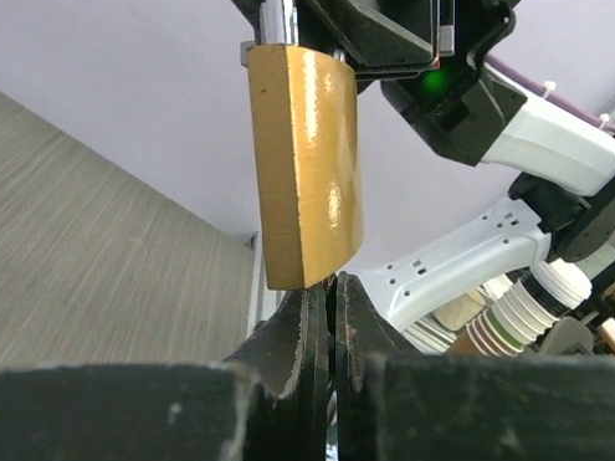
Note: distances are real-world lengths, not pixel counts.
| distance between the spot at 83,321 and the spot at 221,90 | 35.6 cm. |
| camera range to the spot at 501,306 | 77.2 cm. |
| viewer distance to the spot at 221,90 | 66.1 cm. |
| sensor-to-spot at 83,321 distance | 44.2 cm. |
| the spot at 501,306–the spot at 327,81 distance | 74.7 cm. |
